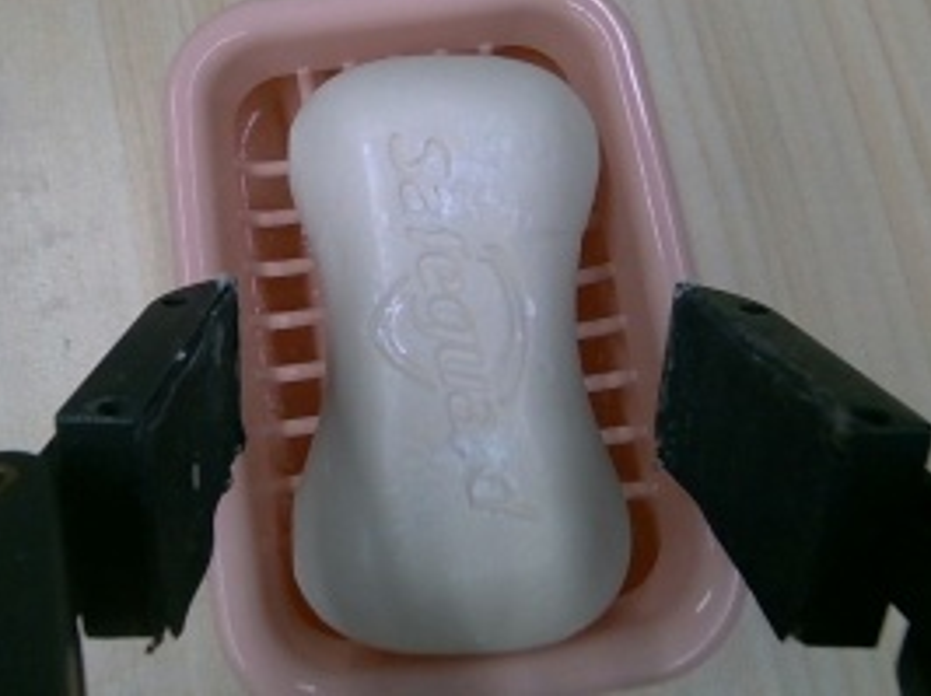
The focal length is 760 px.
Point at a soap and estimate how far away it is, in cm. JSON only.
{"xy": [456, 522], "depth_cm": 10.5}
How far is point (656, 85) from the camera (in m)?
0.169
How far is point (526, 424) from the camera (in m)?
0.107
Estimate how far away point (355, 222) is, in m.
0.115
